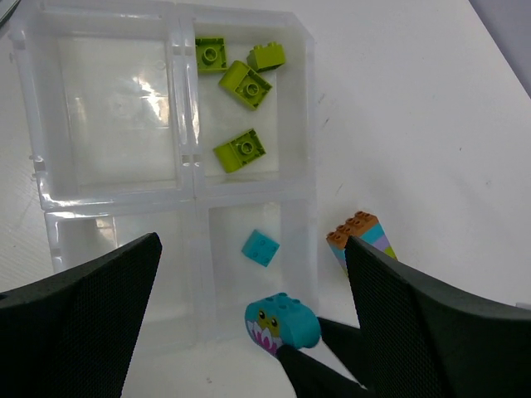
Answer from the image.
The remaining forward travel before the fingers are even with the lime green brick at pixel x=262, y=58 is 9.7 in.
In the gripper's forward direction, the gap from the tips to the small teal brick at pixel x=260, y=248 measures 4.7 in.
The lime green lego at pixel x=244, y=148 is located 9.0 in from the end effector's fingertips.
